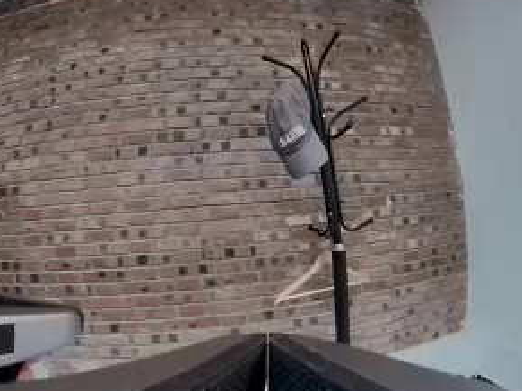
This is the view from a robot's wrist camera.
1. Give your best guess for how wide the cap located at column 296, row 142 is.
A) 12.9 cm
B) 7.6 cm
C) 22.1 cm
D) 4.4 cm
A)
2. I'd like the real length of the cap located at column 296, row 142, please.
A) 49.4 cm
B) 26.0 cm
B)
